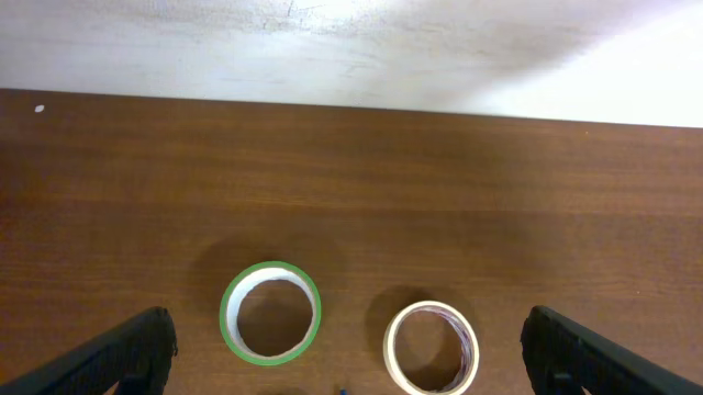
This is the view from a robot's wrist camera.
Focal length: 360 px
Moving a pointer rightward across the image, is the white tape roll at pixel (428, 306) reached after the green tape roll at pixel (271, 270)?
Answer:
yes
From the camera's view, is it untrue that the green tape roll at pixel (271, 270) is not to the left of the white tape roll at pixel (428, 306)?
Answer:
yes
